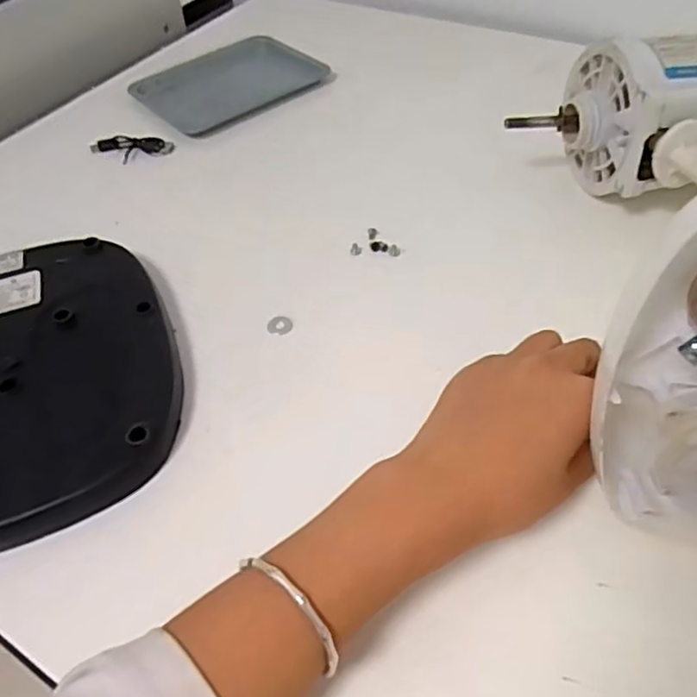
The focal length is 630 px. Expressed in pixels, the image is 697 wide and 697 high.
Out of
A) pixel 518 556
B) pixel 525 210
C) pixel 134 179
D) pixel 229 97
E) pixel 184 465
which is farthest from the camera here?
pixel 229 97

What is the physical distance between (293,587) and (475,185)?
363 mm

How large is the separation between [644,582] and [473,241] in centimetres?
25.4

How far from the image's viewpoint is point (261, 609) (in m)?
0.242

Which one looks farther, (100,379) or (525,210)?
(525,210)

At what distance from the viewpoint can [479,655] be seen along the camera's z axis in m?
0.276

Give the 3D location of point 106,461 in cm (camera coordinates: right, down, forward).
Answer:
(-12.8, 6.0, 33.5)

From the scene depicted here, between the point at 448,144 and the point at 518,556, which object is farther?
the point at 448,144

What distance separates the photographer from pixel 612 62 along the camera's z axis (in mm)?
422

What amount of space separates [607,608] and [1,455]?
310 millimetres

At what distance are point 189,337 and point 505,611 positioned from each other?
9.68 inches

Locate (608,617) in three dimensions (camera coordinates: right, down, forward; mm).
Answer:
(115, 119, 281)

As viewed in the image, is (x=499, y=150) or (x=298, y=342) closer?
(x=298, y=342)

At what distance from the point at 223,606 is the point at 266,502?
0.095 m

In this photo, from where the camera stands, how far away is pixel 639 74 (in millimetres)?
404

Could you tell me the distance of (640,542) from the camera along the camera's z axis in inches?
11.81

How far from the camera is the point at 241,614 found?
0.240m

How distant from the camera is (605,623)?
11.01 inches

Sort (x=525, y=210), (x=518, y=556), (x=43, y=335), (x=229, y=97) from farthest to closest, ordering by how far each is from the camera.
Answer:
(x=229, y=97), (x=525, y=210), (x=43, y=335), (x=518, y=556)

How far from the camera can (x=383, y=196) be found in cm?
49.9

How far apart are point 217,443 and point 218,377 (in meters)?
0.046

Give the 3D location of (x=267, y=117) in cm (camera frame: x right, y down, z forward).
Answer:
(-7.5, -21.4, 58.7)

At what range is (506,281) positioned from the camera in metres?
0.432
